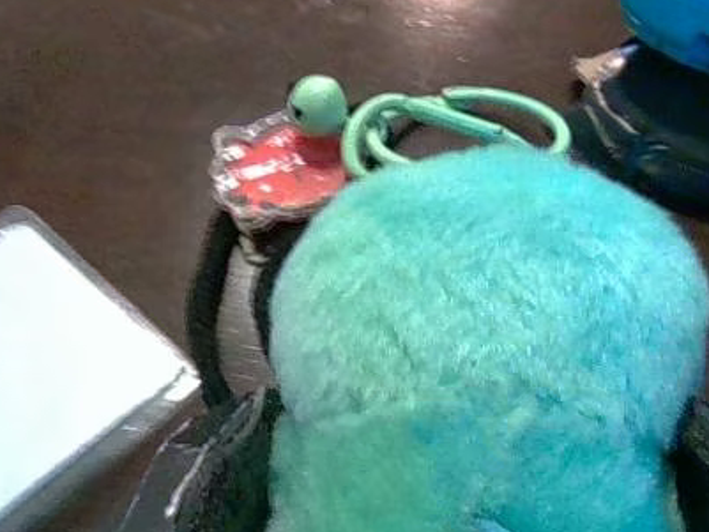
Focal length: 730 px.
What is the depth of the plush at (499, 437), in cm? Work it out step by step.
Physical size ≈ 4.9 cm
Endpoints: (276, 434), (672, 441)
Apparent size = √((672 - 276)² + (441 - 434)²) = 396 px
Distance = focal length × physical size / apparent size = 730 × 4.9 / 396 = 9.0 cm
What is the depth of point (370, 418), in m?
0.081
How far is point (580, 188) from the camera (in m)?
0.095
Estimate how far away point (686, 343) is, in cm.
8.8
